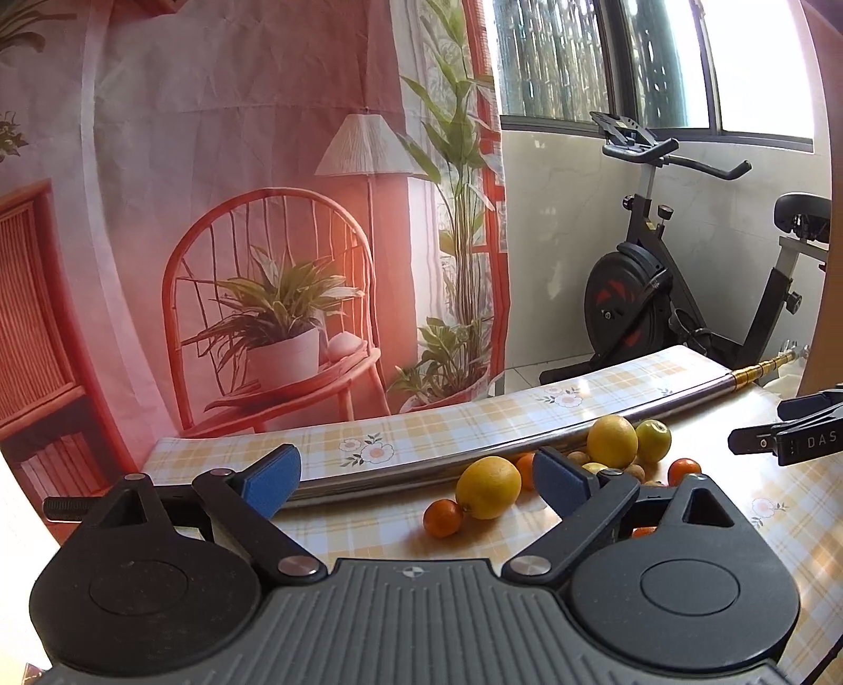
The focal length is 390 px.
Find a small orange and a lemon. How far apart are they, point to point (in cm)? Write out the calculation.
Small orange: pixel (443, 518), depth ≈ 31.1 cm
Lemon: pixel (489, 488), depth ≈ 31.4 cm
Offset across the image ≈ 4.6 cm
Depth offset = 31.4 − 31.1 = 0.3 cm
Straight-line distance = √(offset across the image² + depth offset²) = √(4.6² + 0.3²) = 4.6 cm
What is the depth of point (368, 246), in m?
0.720
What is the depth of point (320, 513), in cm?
35.4
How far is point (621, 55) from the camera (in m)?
1.201
